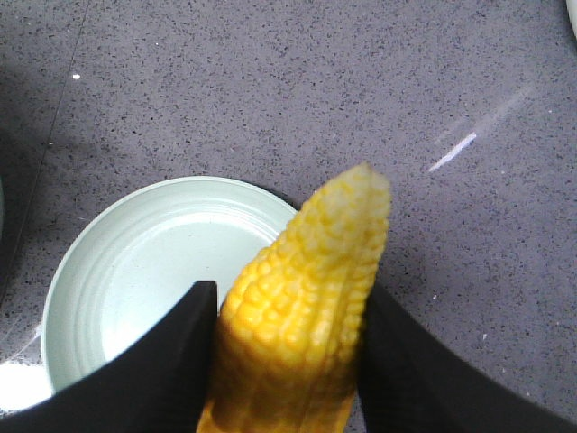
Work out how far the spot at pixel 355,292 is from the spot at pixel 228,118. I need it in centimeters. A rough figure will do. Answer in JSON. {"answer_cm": 29}
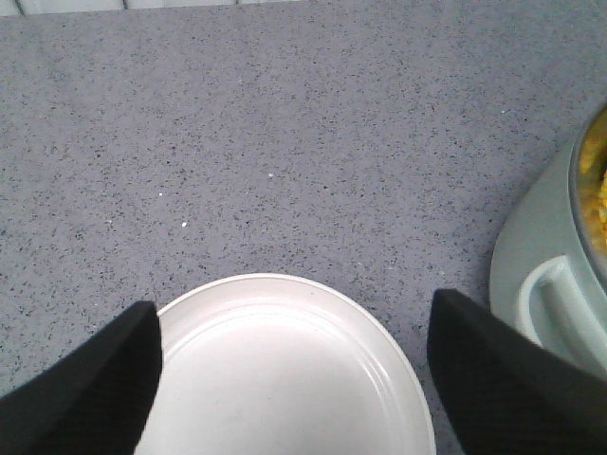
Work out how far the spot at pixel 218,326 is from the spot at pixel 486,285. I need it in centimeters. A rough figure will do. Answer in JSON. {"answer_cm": 20}
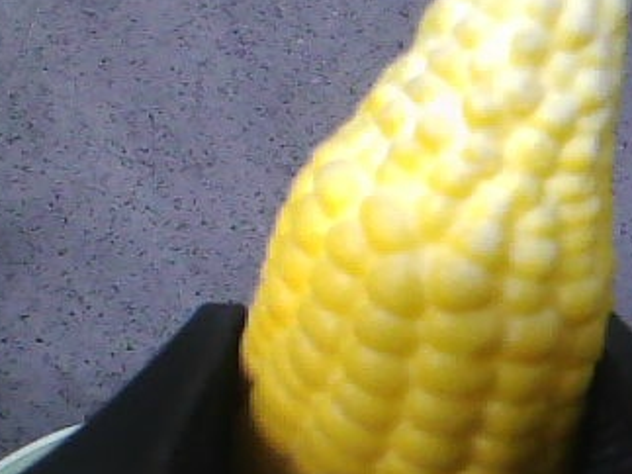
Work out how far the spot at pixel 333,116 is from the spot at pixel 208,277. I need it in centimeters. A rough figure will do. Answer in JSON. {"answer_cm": 11}
